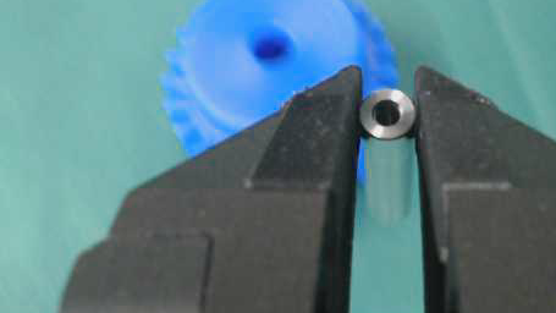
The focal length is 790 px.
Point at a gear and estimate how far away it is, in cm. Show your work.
Location: (245, 65)
Opposite edges: (162, 84), (372, 13)
Span in the image = sqrt((372 - 162)**2 + (84 - 13)**2) = 222 px
Physical span ~ 7.6 cm
Depth = focal length * physical span / span in the image = 790 * 7.6 / 222 = 27.0 cm
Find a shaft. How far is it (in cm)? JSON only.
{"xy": [386, 114], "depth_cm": 14.6}
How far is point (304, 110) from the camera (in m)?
0.122
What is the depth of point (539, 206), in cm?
9.2
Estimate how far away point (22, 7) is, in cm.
32.4
